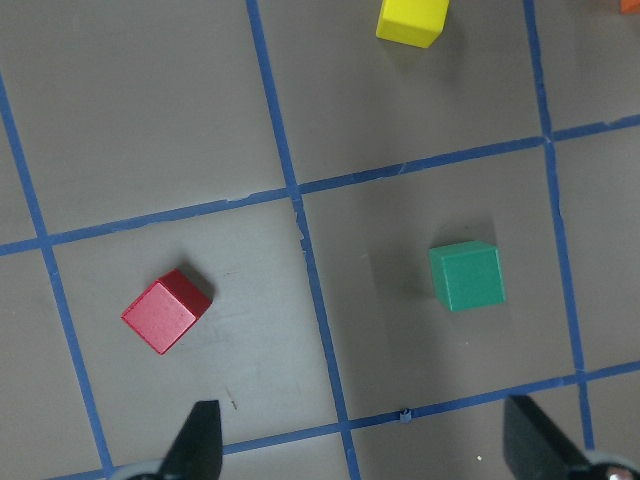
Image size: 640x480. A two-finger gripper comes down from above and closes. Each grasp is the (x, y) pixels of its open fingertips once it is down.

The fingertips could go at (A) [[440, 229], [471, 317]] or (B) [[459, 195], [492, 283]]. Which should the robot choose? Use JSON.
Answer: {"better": "A", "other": "finger_hits_object"}

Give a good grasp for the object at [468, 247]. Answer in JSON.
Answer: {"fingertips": [[448, 234], [473, 310]]}

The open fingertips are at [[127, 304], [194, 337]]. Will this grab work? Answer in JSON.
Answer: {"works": true}

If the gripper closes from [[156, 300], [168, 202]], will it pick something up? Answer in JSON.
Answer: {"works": false, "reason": "finger_hits_object"}

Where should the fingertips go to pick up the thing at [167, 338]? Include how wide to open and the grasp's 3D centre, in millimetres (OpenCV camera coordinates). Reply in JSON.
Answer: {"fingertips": [[166, 354], [175, 259]], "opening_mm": 90, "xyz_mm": [-139, 60, 424]}

